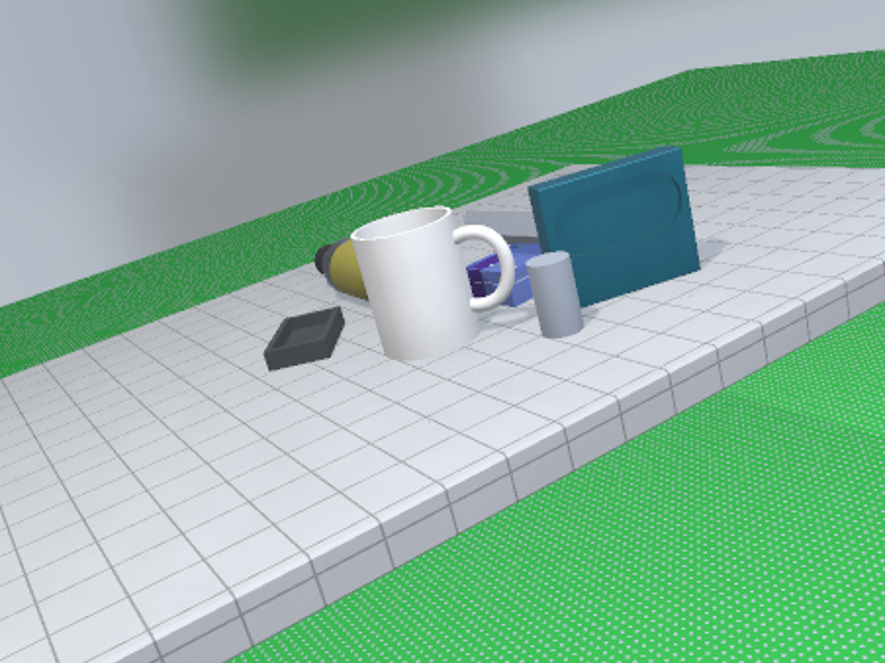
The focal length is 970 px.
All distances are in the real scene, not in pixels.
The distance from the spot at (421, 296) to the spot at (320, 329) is 15 centimetres.
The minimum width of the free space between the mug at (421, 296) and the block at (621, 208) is 3 centimetres.
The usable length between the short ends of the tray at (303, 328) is 7 centimetres.
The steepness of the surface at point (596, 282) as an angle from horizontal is 90 degrees.
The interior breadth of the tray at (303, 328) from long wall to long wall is 4 centimetres.
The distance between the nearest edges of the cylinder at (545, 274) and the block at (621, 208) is 2 centimetres.
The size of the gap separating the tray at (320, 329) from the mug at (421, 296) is 4 centimetres.
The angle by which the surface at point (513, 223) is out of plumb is 29 degrees.
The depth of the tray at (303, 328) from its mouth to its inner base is 1 centimetre.
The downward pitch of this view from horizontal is 18 degrees.
